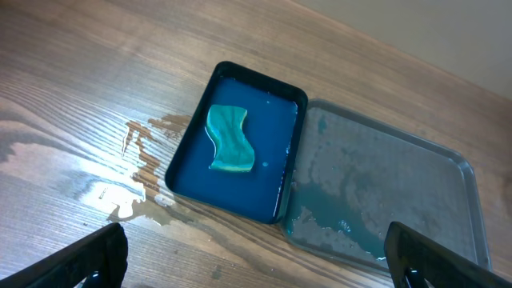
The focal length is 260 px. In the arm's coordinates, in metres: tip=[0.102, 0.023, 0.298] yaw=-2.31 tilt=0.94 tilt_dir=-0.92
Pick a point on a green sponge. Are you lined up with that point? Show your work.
Green sponge: pixel (234, 160)
Going straight down, the gripper lands at: (204, 263)
Error right in the image ≈ 0.032 m
Error up in the image ≈ 0.150 m
Image right, in the arm's axes = (cos(yaw), sin(yaw)) = (cos(-2.31), sin(-2.31)) = (-0.674, -0.739)
Image up, in the arm's axes = (-sin(yaw), cos(yaw)) = (0.739, -0.674)
Move = error right * image right + error up * image up = 0.032 * (-0.674, -0.739) + 0.150 * (0.739, -0.674) = (0.089, -0.125) m
Goal = tip + move = (0.102, 0.023) + (0.089, -0.125) = (0.191, -0.102) m
Distance to move = sqrt(0.089^2 + (-0.125)^2) = 0.153 m
Lined up (within 0.02 m)? 0.153 >= 0.02, so no
